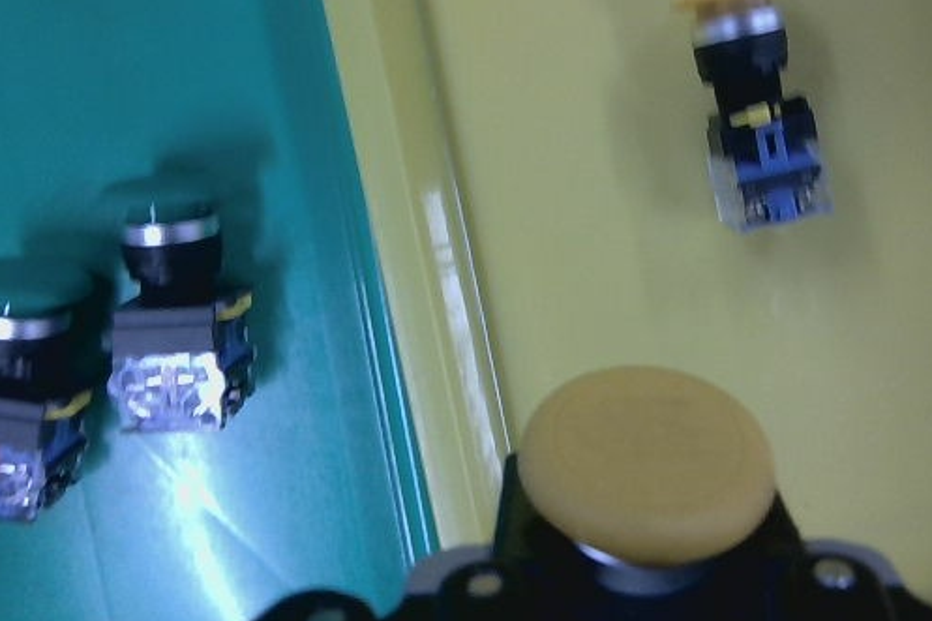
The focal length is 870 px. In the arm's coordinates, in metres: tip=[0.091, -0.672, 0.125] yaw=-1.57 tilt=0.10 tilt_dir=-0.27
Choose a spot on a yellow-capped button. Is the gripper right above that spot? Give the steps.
Yellow-capped button: at (649, 466)
Where the gripper would land: (632, 505)
Gap right in the picture ≈ 0.000 m
Gap up in the picture ≈ 0.017 m
Picture right, in the arm's axes = (cos(yaw), sin(yaw)) = (cos(-1.57), sin(-1.57)) = (0.001, -1.000)
Picture up, in the arm's axes = (-sin(yaw), cos(yaw)) = (1.000, 0.001)
Move = gap right × picture right + gap up × picture up = 0.000 × (0.001, -1.000) + 0.017 × (1.000, 0.001) = (0.017, 0.000) m
Target = tip + move = (0.091, -0.672) + (0.017, 0.000) = (0.108, -0.672) m
Length of the move = √(0.017² + 0.000²) = 0.017 m
Lined up (within 0.02 m)? 0.017 < 0.02, so yes
